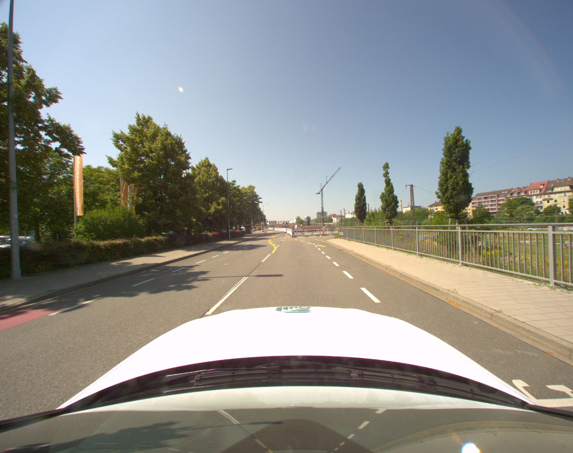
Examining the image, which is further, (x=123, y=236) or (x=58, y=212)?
(x=58, y=212)

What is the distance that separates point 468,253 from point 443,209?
292 cm

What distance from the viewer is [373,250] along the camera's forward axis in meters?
11.6

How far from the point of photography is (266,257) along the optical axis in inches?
434

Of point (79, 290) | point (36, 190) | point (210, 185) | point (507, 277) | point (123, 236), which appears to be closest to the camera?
point (507, 277)

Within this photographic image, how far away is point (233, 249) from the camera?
659 inches

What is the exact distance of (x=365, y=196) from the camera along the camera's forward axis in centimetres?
2376

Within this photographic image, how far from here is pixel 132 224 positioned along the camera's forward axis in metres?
14.1

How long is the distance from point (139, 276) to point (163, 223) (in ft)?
35.0

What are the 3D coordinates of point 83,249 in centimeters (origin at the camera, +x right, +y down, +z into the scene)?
(-902, 104, 934)

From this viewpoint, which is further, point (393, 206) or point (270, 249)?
point (393, 206)

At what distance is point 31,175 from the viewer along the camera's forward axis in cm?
862

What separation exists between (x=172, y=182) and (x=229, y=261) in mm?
10520

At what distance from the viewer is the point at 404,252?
10.7 meters

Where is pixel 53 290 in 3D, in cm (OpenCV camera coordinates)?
(-627, 170, 568)

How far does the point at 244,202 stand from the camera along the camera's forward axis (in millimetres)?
51166

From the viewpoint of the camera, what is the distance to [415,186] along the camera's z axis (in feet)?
154

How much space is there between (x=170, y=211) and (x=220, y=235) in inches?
406

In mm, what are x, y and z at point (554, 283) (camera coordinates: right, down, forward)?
(6105, 1323, 4953)

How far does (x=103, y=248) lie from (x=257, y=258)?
7403 mm

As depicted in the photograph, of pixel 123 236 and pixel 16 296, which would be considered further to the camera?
pixel 123 236

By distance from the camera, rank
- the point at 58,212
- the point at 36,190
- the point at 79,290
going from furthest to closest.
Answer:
the point at 58,212, the point at 36,190, the point at 79,290

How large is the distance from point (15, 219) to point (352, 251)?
47.5 feet
